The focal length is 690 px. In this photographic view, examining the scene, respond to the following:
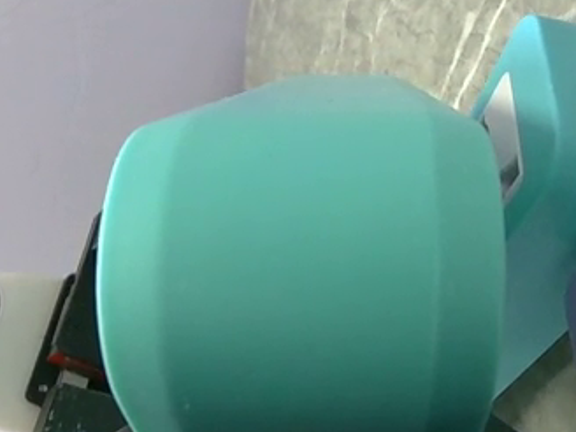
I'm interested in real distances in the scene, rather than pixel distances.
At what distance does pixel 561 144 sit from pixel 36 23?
56.9 cm

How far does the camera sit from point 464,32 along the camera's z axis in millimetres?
237

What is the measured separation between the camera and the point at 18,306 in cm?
23.6

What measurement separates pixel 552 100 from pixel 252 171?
87 millimetres

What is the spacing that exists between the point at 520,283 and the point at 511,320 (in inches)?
0.57

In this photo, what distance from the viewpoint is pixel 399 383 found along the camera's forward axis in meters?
0.06

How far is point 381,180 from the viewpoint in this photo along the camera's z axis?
6.3 centimetres

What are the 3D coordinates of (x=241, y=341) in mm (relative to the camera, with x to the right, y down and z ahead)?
(-4, 11, 62)

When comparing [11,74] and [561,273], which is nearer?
[561,273]

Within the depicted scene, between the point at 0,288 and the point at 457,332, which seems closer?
the point at 457,332

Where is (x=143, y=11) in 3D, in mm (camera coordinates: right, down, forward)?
(-123, -174, 620)

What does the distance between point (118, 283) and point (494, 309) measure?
34 millimetres

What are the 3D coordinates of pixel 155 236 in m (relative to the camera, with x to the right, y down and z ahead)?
(-0.012, 0.002, 0.063)

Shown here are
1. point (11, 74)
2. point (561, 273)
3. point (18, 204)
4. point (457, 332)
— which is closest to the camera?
point (457, 332)

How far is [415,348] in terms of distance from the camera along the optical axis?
6.1 cm

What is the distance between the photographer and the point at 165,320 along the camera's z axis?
0.06 meters

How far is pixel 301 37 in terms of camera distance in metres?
0.44

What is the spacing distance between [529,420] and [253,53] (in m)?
0.44

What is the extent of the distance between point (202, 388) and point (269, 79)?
18.99 inches

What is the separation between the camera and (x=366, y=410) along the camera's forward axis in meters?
0.06

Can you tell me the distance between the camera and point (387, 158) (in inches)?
2.50

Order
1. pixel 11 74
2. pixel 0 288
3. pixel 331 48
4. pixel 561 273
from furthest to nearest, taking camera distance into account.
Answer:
pixel 11 74 → pixel 331 48 → pixel 0 288 → pixel 561 273

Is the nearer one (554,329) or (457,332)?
(457,332)
